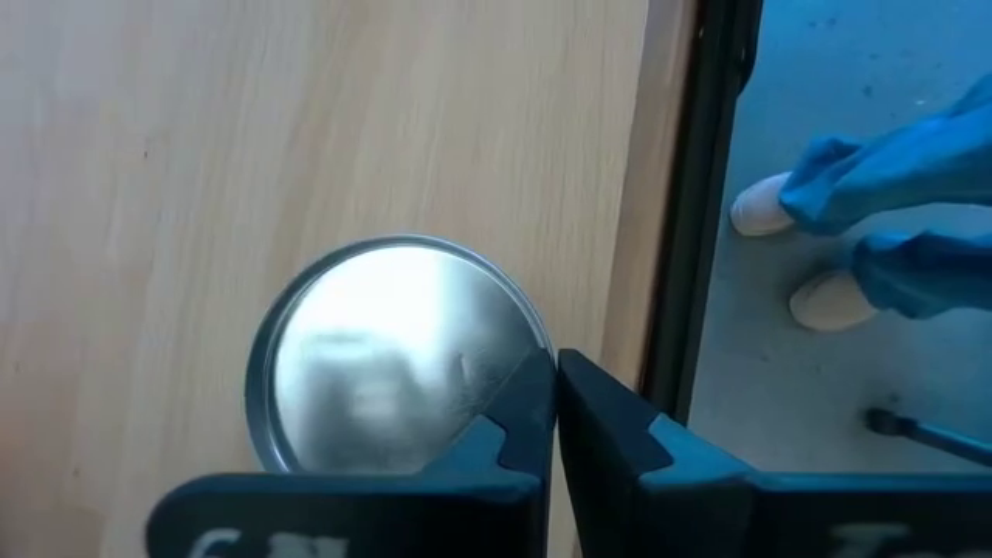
**Question:** How far must the arm move sideways so the gripper is aligned with the silver-topped can at column 394, row 357?
**Answer:** 3.6 centimetres to the left

**Question:** How far ahead of your fingertips is the silver-topped can at column 394, row 357, counting only the way the gripper faces?
**Answer:** 1.2 centimetres

